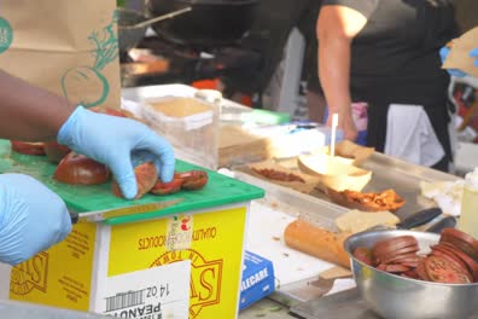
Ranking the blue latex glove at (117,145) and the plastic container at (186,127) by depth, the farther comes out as the plastic container.
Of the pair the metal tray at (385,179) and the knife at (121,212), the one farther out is the metal tray.
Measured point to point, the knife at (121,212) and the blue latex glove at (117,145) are 0.19 m apart.
